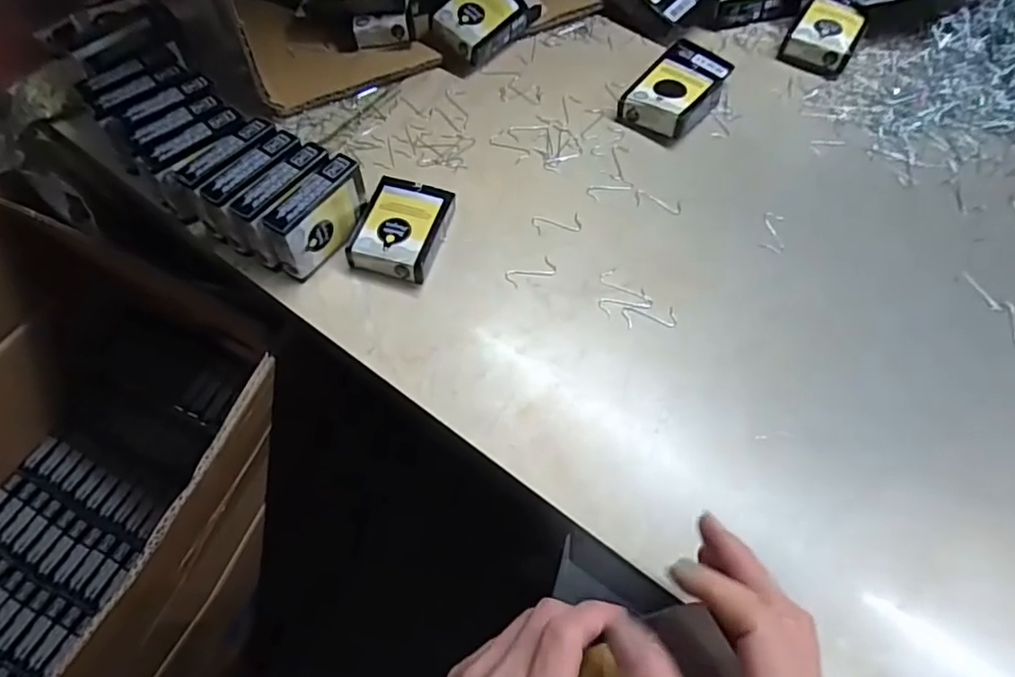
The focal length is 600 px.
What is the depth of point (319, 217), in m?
0.390
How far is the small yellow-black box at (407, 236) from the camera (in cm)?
42.0
